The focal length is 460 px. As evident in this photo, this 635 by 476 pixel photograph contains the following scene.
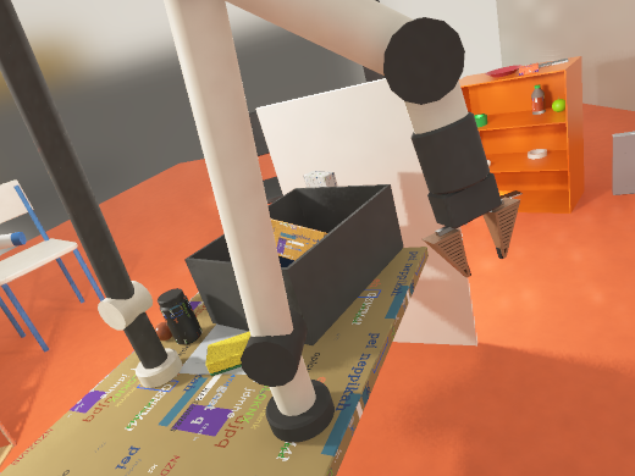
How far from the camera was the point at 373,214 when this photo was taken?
102.1 cm

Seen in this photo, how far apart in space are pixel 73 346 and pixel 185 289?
0.65 meters

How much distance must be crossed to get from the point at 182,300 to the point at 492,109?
228.0cm

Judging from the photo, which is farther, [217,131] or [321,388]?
[321,388]

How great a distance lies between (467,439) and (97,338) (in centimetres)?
202.7

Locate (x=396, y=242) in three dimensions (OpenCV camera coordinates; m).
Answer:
(0.193, 0.011, 1.109)

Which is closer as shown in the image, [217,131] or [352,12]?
[352,12]

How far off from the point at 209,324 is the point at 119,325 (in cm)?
25.2

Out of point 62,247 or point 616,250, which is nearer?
point 616,250

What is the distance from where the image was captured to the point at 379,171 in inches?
57.62

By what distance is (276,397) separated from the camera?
660 mm

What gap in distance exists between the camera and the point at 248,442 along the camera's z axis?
689 mm

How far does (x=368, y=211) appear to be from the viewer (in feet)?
3.29

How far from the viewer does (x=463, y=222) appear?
510mm

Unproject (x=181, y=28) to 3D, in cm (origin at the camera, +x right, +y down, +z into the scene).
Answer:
(-13.4, -20.6, 46.1)

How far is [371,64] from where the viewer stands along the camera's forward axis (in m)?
0.47

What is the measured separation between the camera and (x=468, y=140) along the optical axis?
0.48 m
